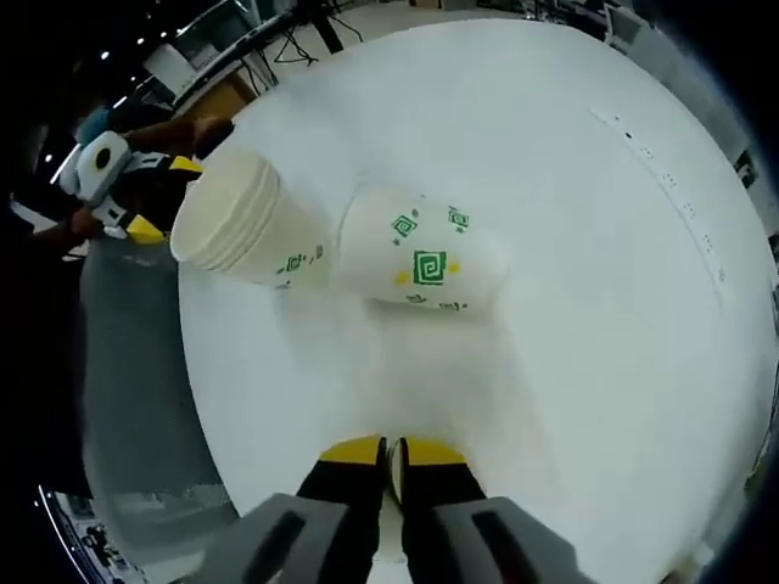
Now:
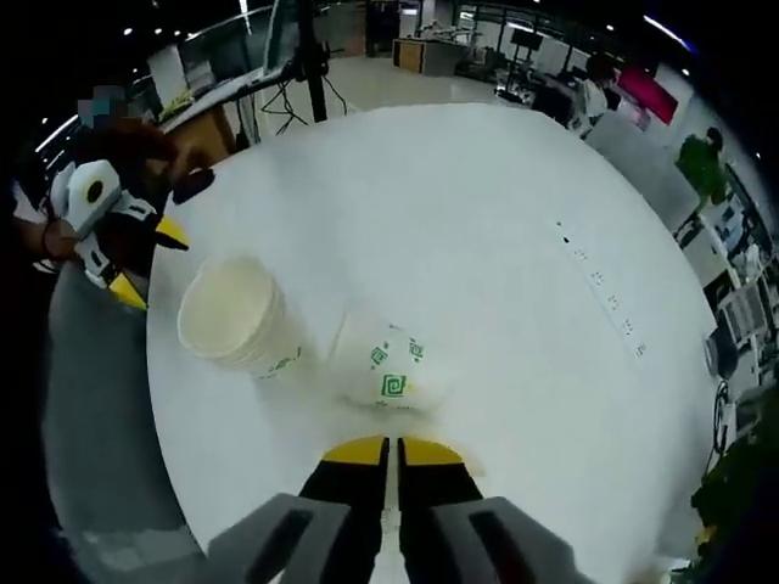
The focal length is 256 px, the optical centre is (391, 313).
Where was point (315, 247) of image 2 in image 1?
[340, 152]
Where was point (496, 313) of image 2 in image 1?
[559, 199]
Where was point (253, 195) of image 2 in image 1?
[273, 126]
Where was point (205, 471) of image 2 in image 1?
[229, 411]
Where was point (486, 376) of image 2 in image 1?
[556, 273]
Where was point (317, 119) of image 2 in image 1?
[332, 52]
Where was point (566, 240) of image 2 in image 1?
[628, 135]
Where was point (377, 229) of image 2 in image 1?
[408, 123]
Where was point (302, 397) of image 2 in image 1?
[328, 308]
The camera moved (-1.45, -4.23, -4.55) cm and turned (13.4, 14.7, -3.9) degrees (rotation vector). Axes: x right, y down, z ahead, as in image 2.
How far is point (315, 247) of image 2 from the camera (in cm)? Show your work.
Same point in image 1: (340, 152)
Lens distortion: too large to triangulate
Estimated depth ~ 28.4 cm
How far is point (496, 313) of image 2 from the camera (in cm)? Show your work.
Same point in image 1: (559, 199)
Lens distortion: too large to triangulate
Estimated depth ~ 25.3 cm
